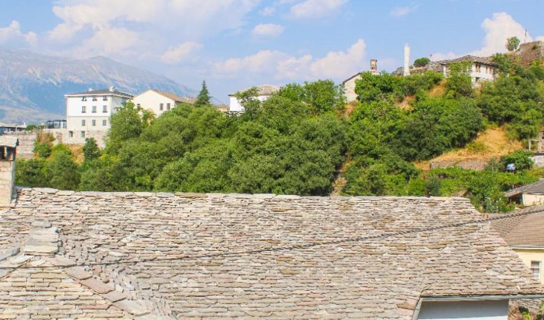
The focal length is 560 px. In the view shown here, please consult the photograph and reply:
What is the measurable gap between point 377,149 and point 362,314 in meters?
48.1

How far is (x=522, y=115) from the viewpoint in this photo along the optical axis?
57.2 meters

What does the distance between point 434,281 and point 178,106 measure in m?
61.9

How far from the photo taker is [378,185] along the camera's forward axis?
1968 inches

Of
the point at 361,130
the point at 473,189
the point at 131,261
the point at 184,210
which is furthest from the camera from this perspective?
the point at 361,130

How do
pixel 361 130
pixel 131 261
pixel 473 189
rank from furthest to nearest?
pixel 361 130, pixel 473 189, pixel 131 261

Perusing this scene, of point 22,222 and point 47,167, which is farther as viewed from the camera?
point 47,167

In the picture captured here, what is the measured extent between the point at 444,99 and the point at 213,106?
87.9 feet

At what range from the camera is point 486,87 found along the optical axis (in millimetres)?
63477

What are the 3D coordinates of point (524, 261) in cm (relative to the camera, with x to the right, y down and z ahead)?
(1182, 475, 2729)

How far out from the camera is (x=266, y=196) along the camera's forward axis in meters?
12.1

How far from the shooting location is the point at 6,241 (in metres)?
9.24

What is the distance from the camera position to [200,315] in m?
8.68

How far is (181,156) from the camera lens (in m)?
56.9

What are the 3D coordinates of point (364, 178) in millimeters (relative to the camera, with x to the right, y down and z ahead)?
(8217, 1663, 50647)

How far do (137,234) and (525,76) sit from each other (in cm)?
6641

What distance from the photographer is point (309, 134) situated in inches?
2158

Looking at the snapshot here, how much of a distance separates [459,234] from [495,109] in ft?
168

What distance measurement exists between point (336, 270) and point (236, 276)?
194 centimetres

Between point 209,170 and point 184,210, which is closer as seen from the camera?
point 184,210

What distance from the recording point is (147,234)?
33.4 feet

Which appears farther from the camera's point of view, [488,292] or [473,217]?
[473,217]

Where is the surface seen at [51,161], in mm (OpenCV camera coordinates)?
(-28765, 209, 70745)
